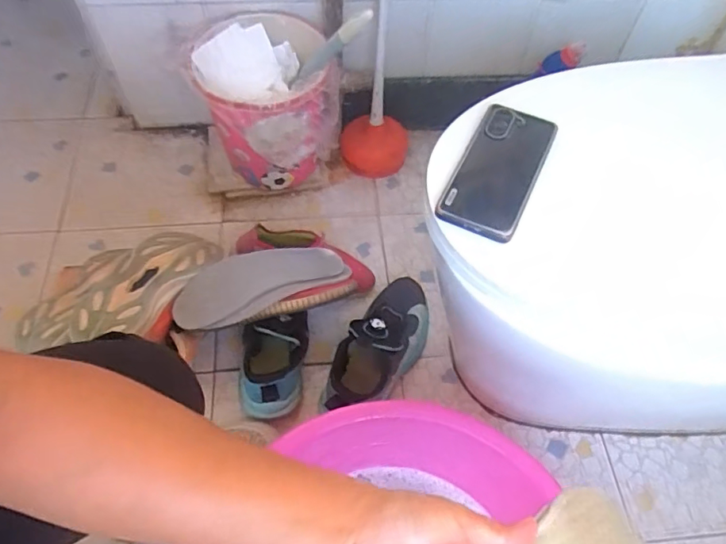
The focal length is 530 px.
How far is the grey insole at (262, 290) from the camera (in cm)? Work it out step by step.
Edge pixels: (172, 318), (347, 266)
True size across the line of sight: about 27.6 cm
Size in the image = sqrt((347 - 172)^2 + (318 - 266)^2) = 183 px
Distance = focal length * true size / size in the image = 530 * 27.6 / 183 = 79.9 cm
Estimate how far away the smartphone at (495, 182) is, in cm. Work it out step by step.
Edge pixels: (520, 111), (468, 231)
True size across the line of sight: about 12.9 cm
Size in the image = sqrt((520 - 468)^2 + (231 - 111)^2) = 131 px
Distance = focal length * true size / size in the image = 530 * 12.9 / 131 = 52.2 cm
